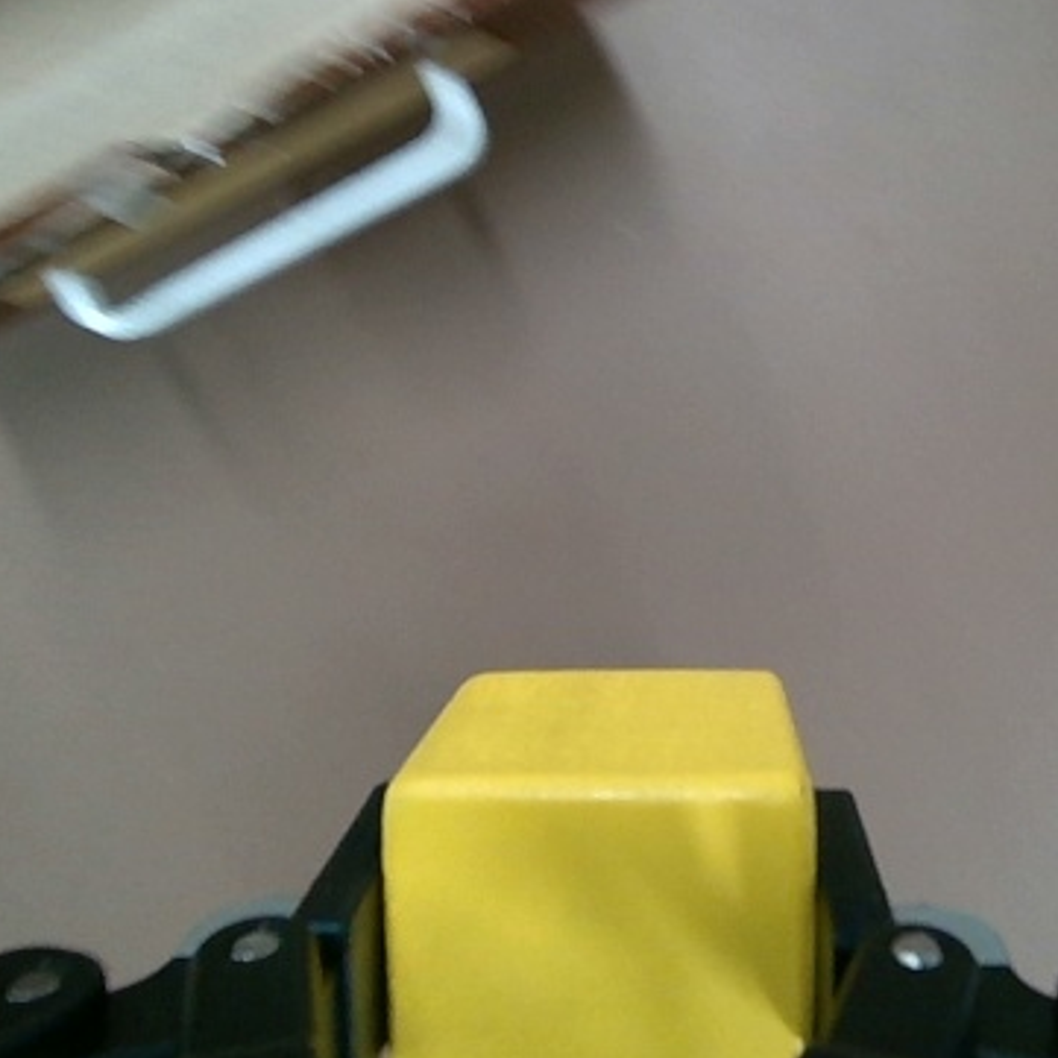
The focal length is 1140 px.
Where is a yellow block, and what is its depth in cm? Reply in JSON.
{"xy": [602, 845], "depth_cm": 12.7}
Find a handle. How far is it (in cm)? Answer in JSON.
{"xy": [449, 148], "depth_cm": 41.6}
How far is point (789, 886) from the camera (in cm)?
12.8
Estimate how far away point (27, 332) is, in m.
0.570
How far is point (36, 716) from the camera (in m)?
0.582
